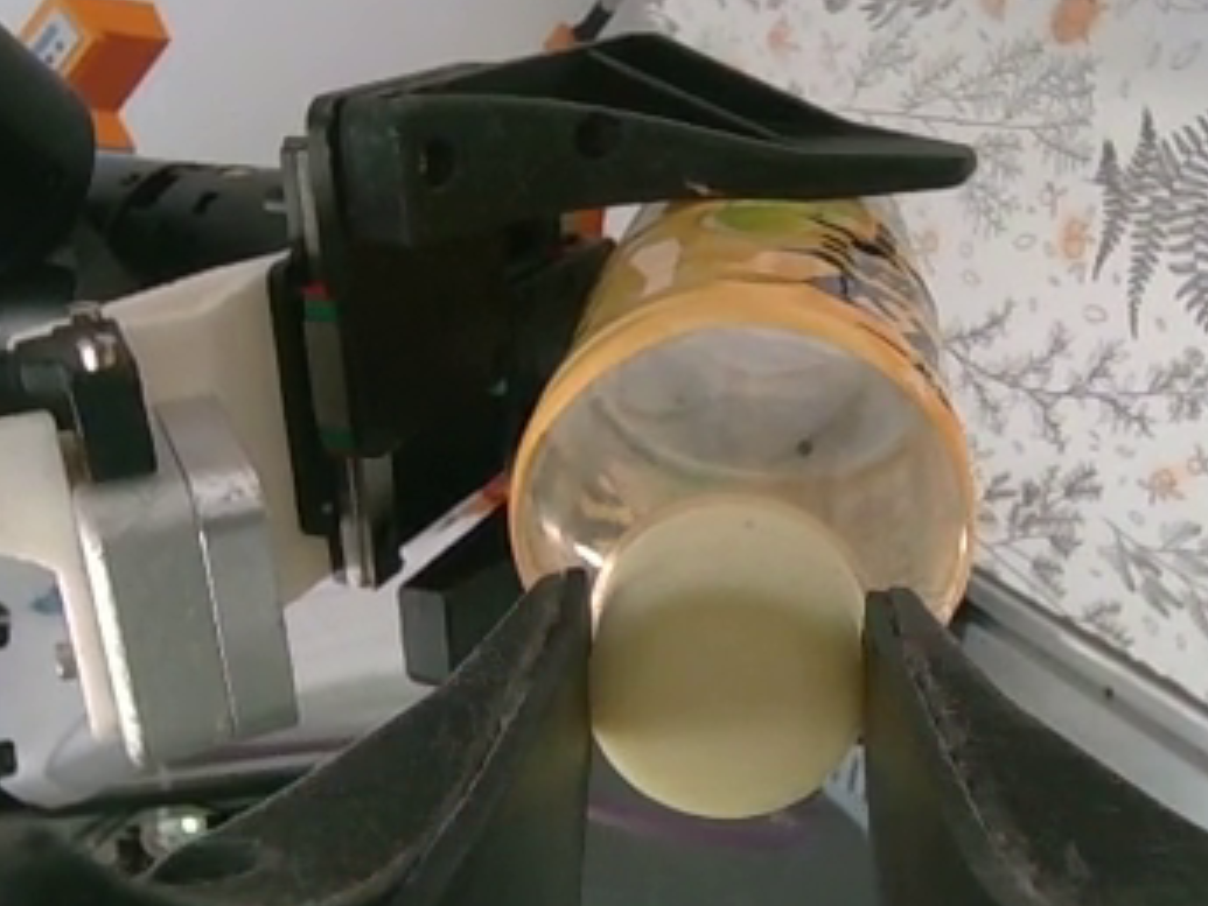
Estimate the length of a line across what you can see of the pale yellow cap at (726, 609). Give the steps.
True size ≈ 3.4 cm
Endpoints: (726, 494), (726, 816)
Apparent size = 816 − 494 = 322 px
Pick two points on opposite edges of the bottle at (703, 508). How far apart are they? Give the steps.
True size ≈ 6.0 cm
Endpoints: (512, 508), (971, 508)
Apparent size = 971 − 512 = 459 px
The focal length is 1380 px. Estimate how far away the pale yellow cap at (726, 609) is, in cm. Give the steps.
Depth = focal length × true size ÷ apparent size = 1380 × 3.4 ÷ 322 = 14.6 cm
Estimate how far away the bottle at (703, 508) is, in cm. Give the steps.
Depth = focal length × true size ÷ apparent size = 1380 × 6.0 ÷ 459 = 18.0 cm
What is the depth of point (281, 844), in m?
0.077
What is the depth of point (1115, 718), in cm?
48.5
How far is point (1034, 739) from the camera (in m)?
0.098
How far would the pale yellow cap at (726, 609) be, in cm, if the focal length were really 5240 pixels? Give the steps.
Depth = focal length × true size ÷ apparent size = 5240 × 3.4 ÷ 322 = 55.3 cm
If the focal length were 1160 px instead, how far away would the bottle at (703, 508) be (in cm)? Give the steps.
Depth = focal length × true size ÷ apparent size = 1160 × 6.0 ÷ 459 = 15.2 cm
